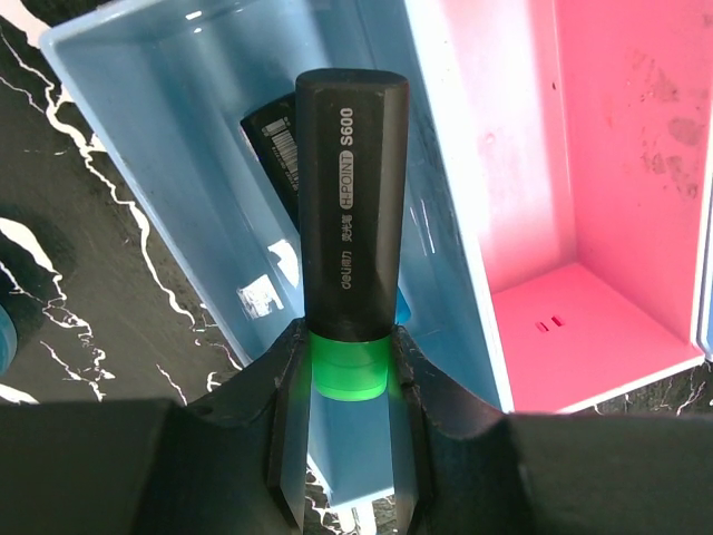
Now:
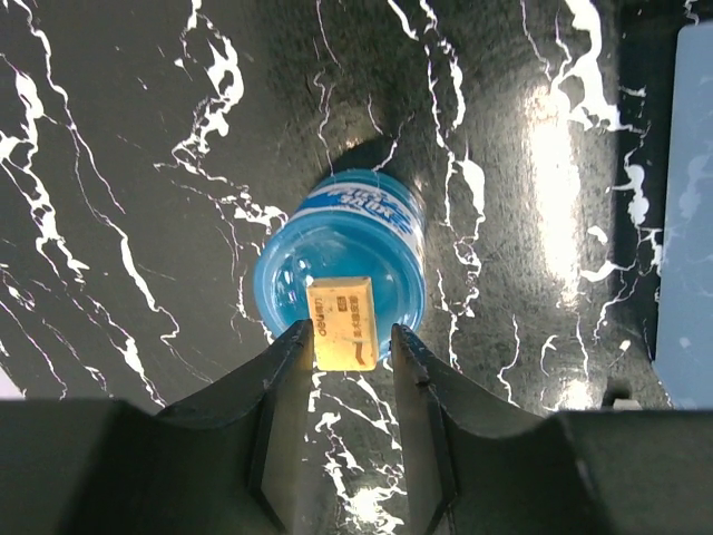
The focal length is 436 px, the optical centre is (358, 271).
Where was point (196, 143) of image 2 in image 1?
out of view
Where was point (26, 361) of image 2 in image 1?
out of view
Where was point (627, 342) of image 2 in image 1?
hidden
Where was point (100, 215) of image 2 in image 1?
out of view
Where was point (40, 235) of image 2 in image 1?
out of view
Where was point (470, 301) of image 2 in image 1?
[101, 363]
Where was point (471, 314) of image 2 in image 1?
[111, 376]
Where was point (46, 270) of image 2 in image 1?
out of view
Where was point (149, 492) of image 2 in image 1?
on the gripper
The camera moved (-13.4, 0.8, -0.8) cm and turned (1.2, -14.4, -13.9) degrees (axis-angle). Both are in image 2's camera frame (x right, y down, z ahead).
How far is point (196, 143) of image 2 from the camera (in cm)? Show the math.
In image 1: out of view, so can't triangulate
Depth by eye ≈ 21.5 cm
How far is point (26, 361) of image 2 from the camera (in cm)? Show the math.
In image 1: out of view, so can't triangulate
Depth by eye ≈ 30.7 cm
